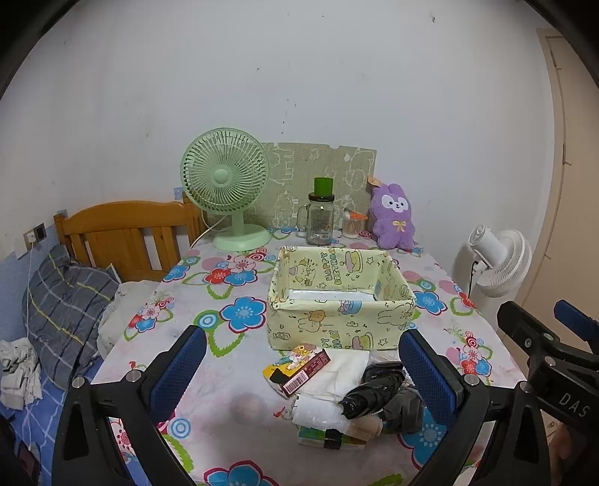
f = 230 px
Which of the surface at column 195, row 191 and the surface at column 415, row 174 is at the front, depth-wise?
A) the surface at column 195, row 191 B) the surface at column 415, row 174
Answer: A
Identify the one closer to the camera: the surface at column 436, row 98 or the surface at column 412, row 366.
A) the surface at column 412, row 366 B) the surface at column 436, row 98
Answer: A
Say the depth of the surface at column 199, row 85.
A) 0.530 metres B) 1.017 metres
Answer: A
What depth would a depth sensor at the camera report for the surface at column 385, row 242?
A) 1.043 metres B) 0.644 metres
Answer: B
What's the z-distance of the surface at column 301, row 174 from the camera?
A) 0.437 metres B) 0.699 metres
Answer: B
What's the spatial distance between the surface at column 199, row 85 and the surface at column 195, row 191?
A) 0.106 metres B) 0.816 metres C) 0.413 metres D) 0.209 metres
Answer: C
